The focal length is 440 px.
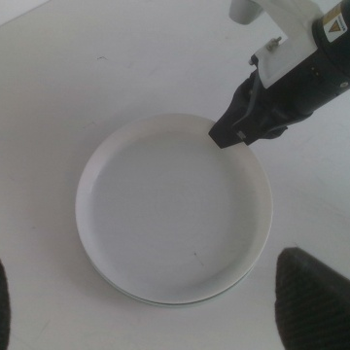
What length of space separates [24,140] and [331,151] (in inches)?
14.25

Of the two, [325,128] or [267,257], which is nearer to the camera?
[267,257]

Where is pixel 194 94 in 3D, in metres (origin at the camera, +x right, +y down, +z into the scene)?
(0.024, -0.105, 0.579)

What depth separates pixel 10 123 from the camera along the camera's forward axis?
0.53 m

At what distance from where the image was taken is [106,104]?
0.56 meters

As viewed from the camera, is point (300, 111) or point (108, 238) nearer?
point (300, 111)

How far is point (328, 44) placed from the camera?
1.056 ft

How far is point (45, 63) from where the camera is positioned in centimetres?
59.2

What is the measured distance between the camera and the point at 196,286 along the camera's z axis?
428 millimetres

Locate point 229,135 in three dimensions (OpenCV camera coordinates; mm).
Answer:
(53, -39, 439)

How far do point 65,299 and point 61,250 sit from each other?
51 mm

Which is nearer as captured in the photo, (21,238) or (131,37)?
(21,238)

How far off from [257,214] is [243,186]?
1.45 inches

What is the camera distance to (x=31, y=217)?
462 mm

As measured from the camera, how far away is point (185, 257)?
17.49 inches

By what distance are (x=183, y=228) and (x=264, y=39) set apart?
1.081 feet

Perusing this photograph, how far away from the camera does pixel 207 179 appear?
19.62 inches

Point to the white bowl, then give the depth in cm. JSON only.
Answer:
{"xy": [175, 210], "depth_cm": 47.4}
